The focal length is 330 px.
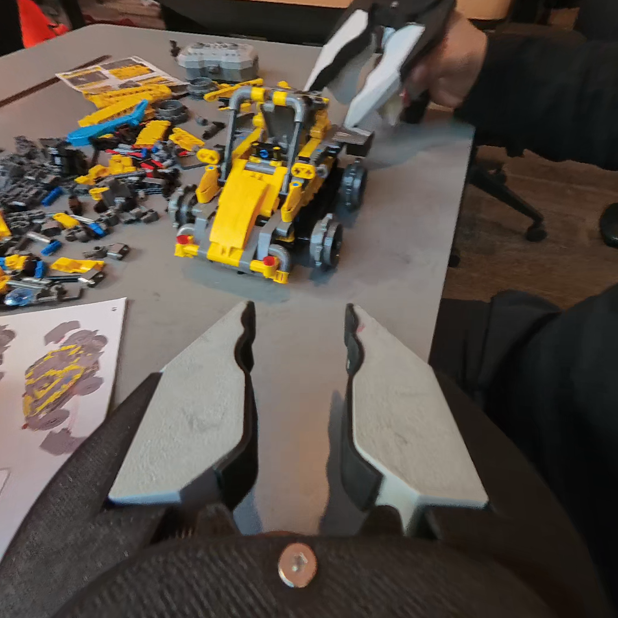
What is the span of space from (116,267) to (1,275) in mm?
80

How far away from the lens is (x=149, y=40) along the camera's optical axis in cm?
63.6

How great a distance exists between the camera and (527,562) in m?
0.051

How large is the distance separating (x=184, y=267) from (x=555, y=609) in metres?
0.257

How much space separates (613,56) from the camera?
330 millimetres

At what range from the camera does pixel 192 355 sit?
0.098 metres

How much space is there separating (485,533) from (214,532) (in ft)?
0.155

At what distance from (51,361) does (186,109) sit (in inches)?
13.77

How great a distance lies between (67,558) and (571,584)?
0.081 metres

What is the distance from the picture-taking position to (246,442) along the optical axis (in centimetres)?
7.1

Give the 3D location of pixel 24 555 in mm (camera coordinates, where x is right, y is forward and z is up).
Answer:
(-47, 49, -41)

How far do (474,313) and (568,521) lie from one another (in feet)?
1.144

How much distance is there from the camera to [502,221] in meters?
1.411

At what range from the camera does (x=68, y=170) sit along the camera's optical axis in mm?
317

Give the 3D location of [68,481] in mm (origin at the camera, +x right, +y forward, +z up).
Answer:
(-48, 61, -35)

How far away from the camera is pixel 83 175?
1.071 ft

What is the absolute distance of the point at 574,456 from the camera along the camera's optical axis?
0.200m

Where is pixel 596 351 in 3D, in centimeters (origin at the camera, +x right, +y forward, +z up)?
(18.8, 21.9, -3.0)
